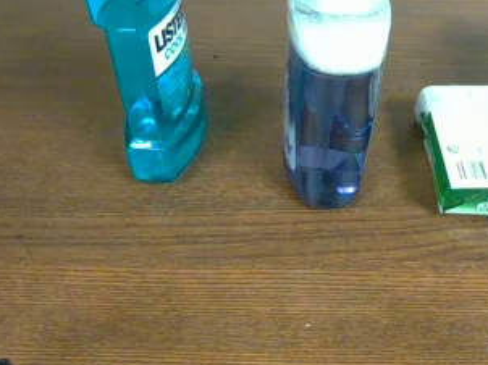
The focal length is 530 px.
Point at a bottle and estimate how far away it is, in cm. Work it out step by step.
Location: (340, 18)
Edge pixels: (289, 59), (383, 61)
Apparent size = sqrt((383 - 289)^2 + (61 - 59)^2) = 94 px
Physical size ≈ 4.2 cm
Depth = focal length * physical size / apparent size = 530 * 4.2 / 94 = 23.7 cm
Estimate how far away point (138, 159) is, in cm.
28.6
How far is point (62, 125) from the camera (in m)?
0.336
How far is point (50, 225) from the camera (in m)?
0.280
